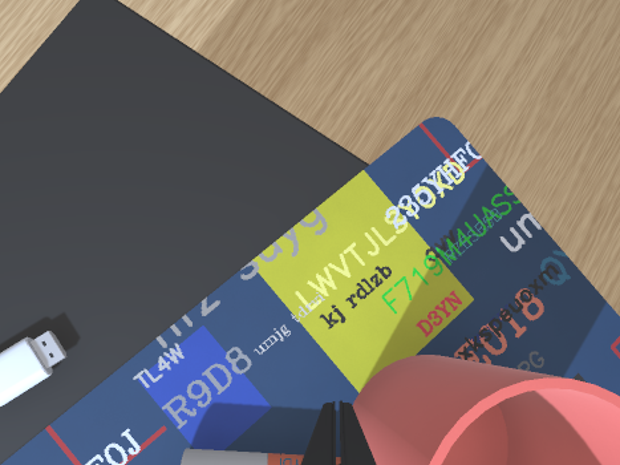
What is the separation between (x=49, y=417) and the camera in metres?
0.23

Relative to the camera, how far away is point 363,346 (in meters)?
0.25

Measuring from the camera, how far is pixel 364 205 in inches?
10.40

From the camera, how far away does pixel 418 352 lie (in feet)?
0.83

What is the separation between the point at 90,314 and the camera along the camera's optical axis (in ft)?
0.80

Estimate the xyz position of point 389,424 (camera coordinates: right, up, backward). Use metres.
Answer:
(0.029, -0.069, -0.183)

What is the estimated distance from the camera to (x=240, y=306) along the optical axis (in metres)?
0.25

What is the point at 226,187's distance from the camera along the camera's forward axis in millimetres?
259

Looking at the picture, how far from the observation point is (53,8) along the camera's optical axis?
3.137ft

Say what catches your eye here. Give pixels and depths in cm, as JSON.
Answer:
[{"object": "plug", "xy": [13, 371], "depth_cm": 22.6}]

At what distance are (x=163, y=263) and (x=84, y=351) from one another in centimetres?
5.3

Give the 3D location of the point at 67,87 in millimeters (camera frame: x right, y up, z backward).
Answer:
(-120, 72, -260)
